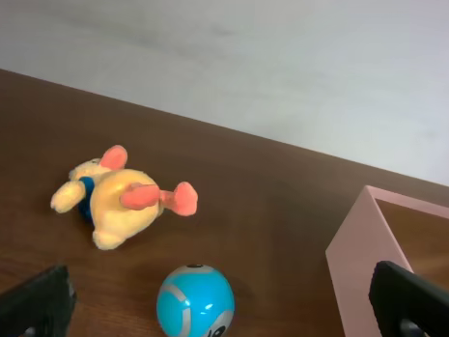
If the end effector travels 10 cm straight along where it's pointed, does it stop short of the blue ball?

Nope

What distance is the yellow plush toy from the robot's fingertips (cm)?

Approximately 18.3 cm

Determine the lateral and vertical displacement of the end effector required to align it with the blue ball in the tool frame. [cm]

2.0 cm to the left, 10.2 cm down

